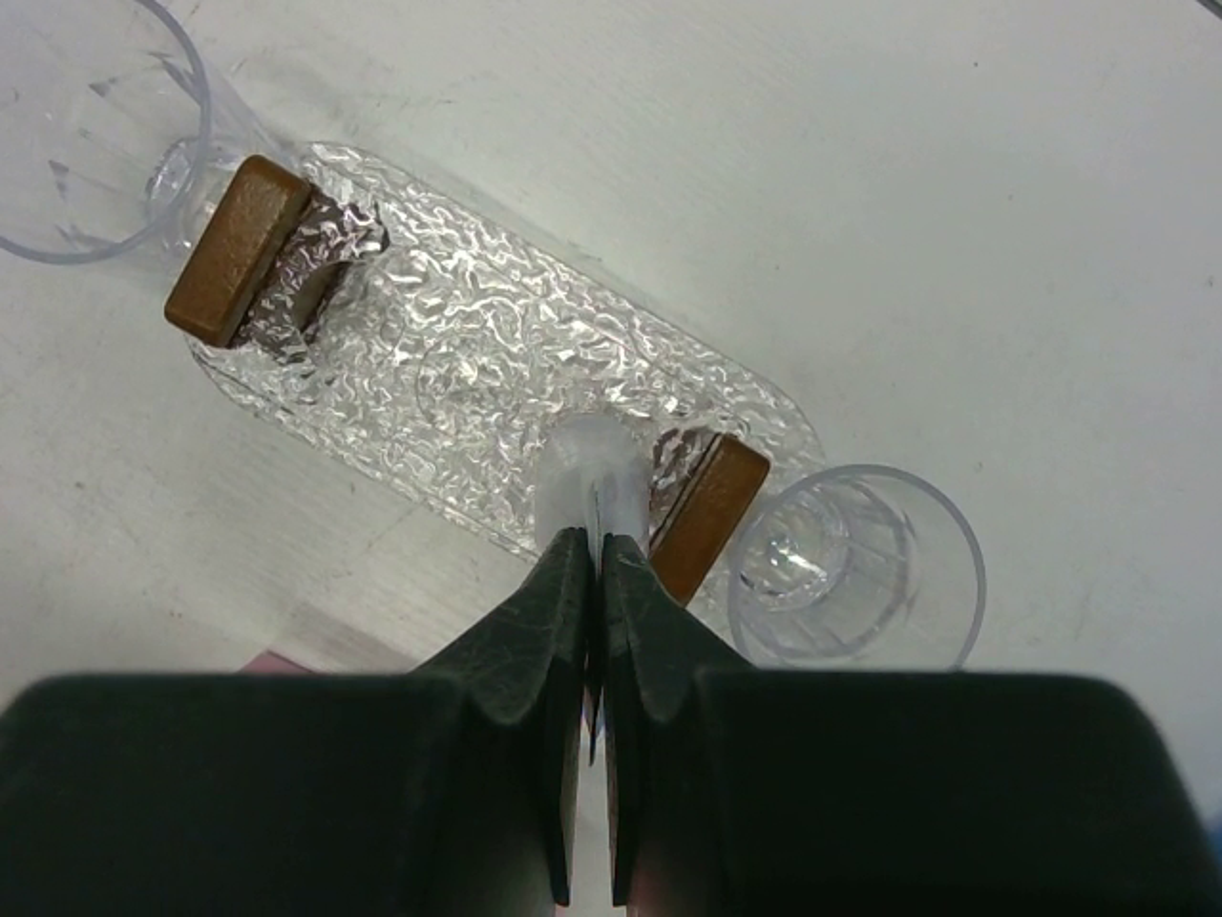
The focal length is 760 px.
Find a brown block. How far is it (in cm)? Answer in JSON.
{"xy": [256, 214], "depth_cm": 22.7}
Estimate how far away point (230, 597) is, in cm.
31.9
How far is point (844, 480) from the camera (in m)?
0.329
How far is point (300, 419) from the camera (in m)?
0.313
